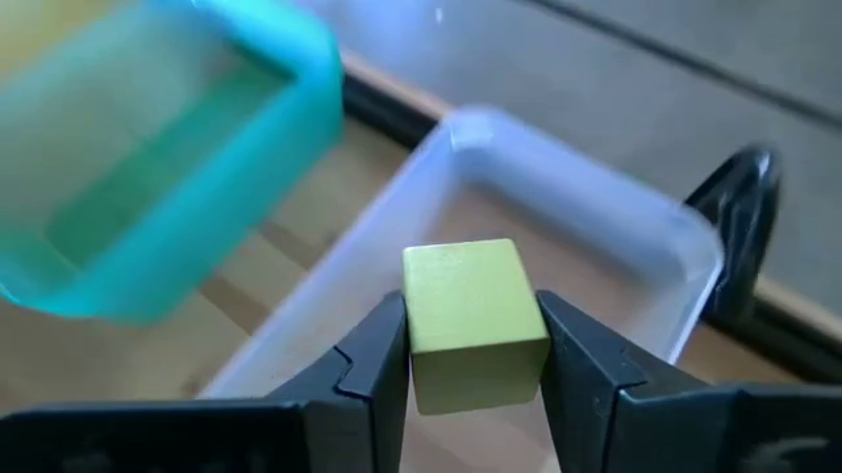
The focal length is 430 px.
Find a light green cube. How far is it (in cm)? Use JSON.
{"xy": [475, 322], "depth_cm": 8.9}
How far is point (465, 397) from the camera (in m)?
0.10
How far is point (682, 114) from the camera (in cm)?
138.4
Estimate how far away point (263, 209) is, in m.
0.25
